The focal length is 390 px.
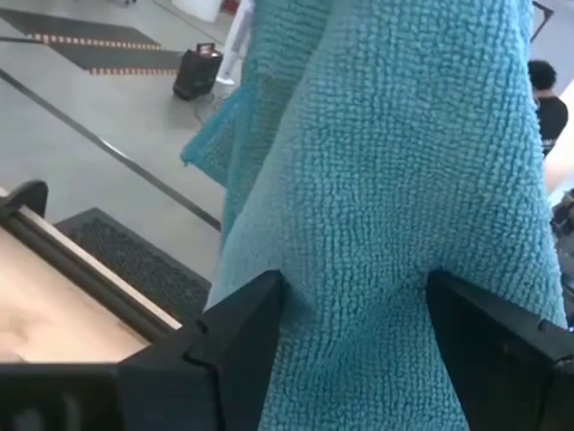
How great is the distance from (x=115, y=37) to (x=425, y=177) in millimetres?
4525

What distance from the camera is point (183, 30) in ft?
16.550

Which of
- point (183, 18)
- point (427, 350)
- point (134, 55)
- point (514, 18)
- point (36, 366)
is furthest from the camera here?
point (183, 18)

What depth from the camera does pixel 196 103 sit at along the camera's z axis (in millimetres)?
3498

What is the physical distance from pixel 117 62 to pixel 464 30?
3913 millimetres

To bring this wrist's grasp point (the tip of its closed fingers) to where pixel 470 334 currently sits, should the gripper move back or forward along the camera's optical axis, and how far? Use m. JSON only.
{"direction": "back", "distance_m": 0.029}

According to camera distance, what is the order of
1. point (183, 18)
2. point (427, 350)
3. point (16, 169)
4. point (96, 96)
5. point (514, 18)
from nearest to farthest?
1. point (514, 18)
2. point (427, 350)
3. point (16, 169)
4. point (96, 96)
5. point (183, 18)

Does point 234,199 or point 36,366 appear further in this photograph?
point 234,199

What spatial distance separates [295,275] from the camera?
0.332ft

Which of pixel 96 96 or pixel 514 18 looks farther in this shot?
pixel 96 96

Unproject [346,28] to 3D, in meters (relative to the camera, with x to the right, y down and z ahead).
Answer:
(0.014, -0.043, 0.089)

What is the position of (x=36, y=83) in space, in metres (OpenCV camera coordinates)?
(-1.616, -0.856, 2.633)

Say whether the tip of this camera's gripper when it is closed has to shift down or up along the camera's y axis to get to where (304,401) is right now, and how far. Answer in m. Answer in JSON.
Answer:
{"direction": "down", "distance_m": 0.033}

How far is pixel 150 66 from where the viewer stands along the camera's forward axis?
3709 millimetres

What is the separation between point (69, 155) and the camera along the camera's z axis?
2.153m

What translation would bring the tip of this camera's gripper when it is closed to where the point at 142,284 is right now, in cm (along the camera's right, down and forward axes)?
(-33.3, 13.2, 76.7)

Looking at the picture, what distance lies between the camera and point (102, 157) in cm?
226.5

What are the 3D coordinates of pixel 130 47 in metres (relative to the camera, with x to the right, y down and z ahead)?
(-1.507, -1.633, 3.885)

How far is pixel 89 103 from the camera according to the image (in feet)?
8.854

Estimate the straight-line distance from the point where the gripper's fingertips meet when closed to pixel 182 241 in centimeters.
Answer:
191.5

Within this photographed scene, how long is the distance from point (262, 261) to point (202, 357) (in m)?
0.046

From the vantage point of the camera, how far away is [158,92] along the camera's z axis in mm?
3321

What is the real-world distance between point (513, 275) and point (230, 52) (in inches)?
169.93

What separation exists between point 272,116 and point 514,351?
0.265 ft

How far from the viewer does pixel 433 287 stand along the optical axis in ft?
0.323

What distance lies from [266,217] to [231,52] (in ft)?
14.075

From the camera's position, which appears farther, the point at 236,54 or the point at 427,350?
the point at 236,54
